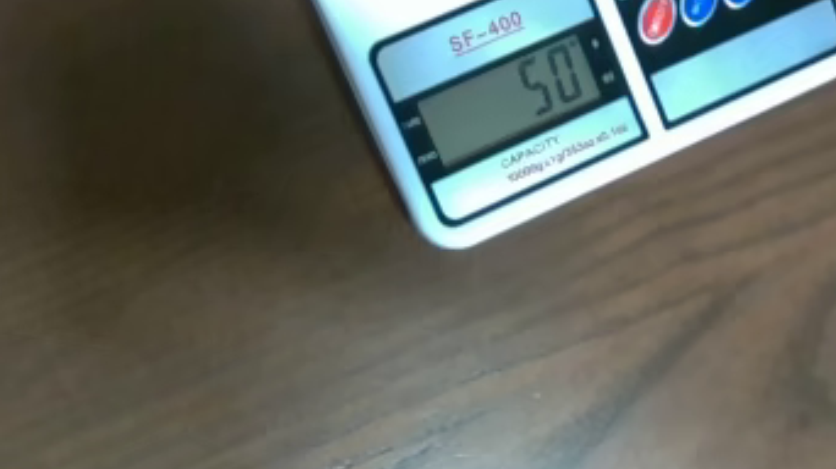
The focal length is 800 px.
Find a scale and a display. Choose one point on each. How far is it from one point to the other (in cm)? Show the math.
Scale: at (583, 8), depth ≈ 22.7 cm
Display: at (534, 89), depth ≈ 22.7 cm
Offset across the image ≈ 2.7 cm
Depth offset = 22.7 - 22.7 = 0.0 cm
Total distance = √(offset across the image² + depth offset²) = √(2.7² + 0.0²) = 2.7 cm
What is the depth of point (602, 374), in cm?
24.5
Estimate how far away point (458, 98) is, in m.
0.223
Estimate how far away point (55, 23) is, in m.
0.229
